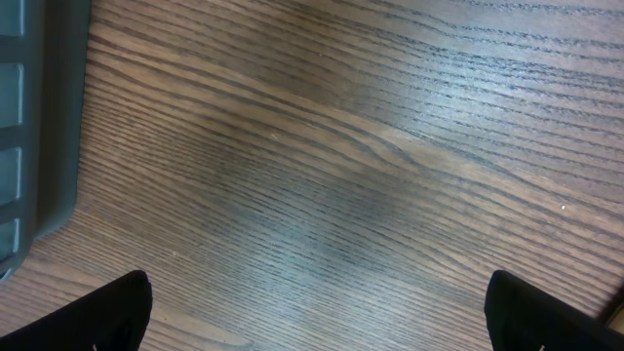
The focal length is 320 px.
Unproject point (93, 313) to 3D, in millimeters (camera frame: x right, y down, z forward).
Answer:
(-51, 32, 73)

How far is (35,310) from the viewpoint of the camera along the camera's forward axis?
23.6cm

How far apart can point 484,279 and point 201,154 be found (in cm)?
17.5

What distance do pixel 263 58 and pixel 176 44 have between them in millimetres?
48

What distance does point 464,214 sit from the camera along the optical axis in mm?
168

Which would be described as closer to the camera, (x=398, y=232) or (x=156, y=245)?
(x=398, y=232)

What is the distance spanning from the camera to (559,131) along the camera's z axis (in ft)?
0.493

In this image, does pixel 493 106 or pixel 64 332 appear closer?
pixel 64 332

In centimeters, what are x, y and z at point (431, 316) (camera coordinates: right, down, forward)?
(7.1, 8.4, 18.8)

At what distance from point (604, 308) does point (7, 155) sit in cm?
30.5

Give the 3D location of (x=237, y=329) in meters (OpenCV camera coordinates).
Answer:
(-0.051, 0.103, 0.213)

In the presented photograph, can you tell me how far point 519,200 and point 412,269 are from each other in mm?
67

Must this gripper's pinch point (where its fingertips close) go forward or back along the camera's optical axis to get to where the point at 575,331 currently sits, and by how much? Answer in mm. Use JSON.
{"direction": "back", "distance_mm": 34}

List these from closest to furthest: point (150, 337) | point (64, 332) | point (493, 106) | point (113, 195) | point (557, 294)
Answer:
point (64, 332) < point (493, 106) < point (557, 294) < point (113, 195) < point (150, 337)

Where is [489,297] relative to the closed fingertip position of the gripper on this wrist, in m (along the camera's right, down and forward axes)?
(0.049, -0.001, -0.010)

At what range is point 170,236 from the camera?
0.200 meters

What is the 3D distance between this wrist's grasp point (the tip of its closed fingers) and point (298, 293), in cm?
11.0

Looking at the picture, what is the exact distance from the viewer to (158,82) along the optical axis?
0.566 ft

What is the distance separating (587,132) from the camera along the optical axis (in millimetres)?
149

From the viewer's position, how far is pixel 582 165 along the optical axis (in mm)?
153

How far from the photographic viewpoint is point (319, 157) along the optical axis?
171 mm

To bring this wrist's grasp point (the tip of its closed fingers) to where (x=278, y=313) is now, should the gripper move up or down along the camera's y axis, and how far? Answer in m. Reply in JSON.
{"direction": "down", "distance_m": 0.055}

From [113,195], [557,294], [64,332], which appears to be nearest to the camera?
[64,332]

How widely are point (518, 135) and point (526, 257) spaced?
0.223ft

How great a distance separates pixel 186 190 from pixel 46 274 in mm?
136

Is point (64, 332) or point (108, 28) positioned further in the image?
point (108, 28)

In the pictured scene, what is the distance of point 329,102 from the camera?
16.3cm
